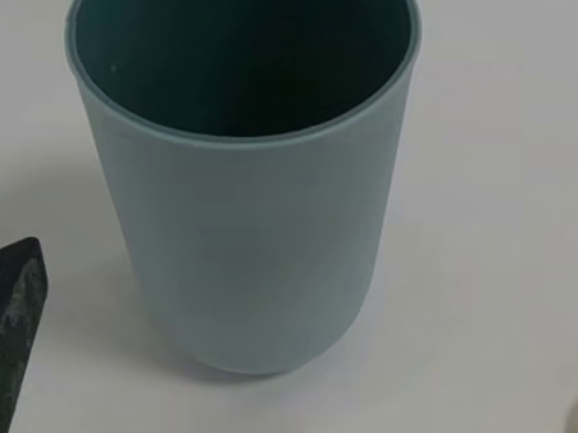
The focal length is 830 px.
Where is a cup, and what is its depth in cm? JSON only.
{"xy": [241, 19], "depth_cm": 20.6}
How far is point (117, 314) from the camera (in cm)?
25.6
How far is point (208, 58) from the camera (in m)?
0.213
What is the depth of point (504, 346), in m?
0.248
